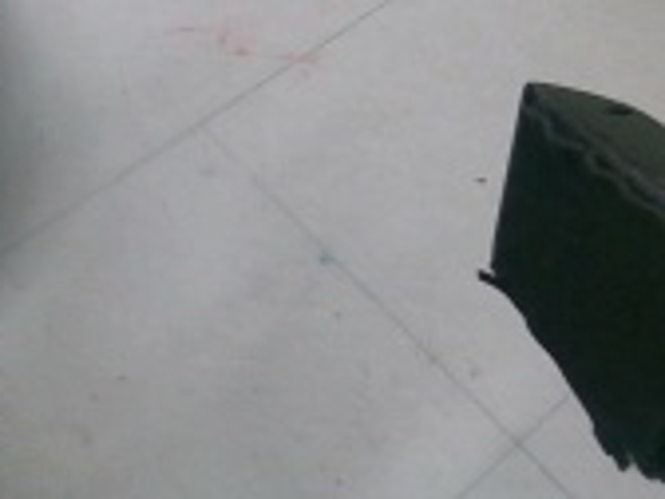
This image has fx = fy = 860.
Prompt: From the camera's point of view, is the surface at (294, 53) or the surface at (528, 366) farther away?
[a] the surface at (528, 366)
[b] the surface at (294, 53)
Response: [b]

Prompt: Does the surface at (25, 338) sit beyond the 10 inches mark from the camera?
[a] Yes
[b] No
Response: [b]

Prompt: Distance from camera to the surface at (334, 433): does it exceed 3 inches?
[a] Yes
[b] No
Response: [a]

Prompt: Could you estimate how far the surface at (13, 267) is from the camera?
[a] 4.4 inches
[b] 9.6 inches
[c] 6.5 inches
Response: [c]

